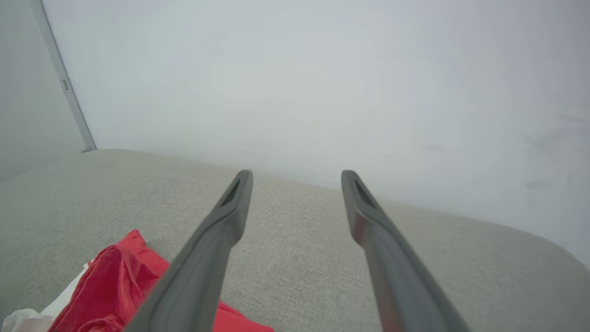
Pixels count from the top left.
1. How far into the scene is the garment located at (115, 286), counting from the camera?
0.203 m
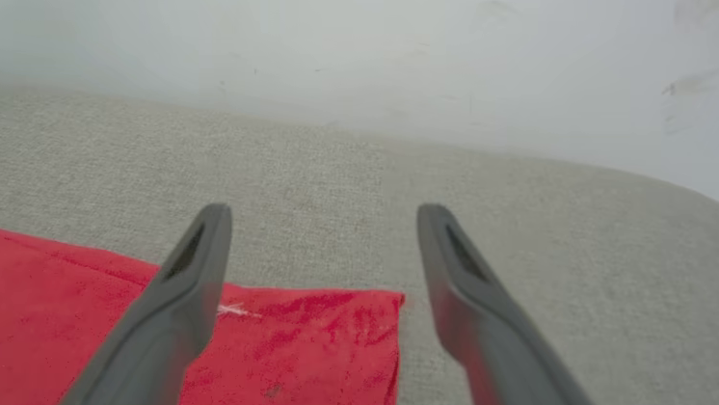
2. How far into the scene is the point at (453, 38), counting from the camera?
0.475 m
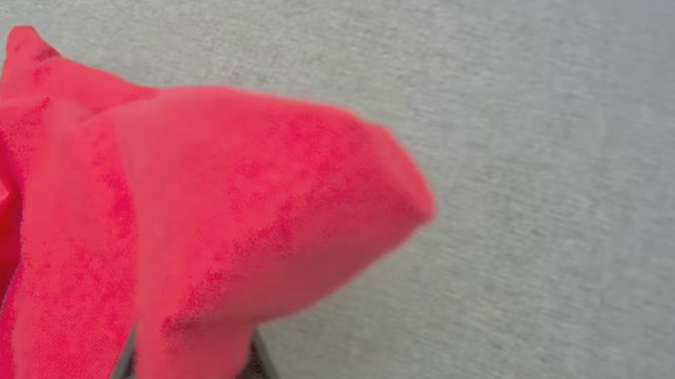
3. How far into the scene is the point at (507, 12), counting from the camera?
0.300 m
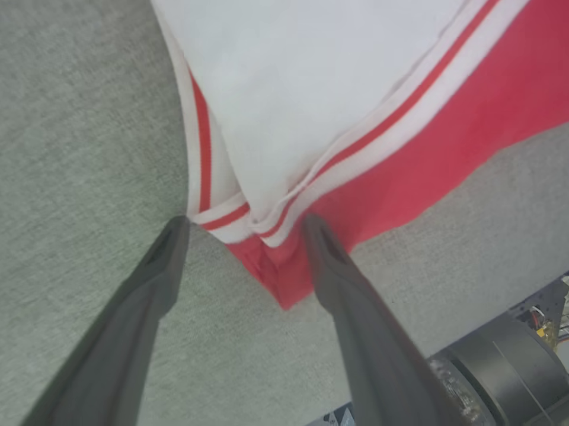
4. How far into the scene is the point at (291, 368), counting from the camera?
0.152 m
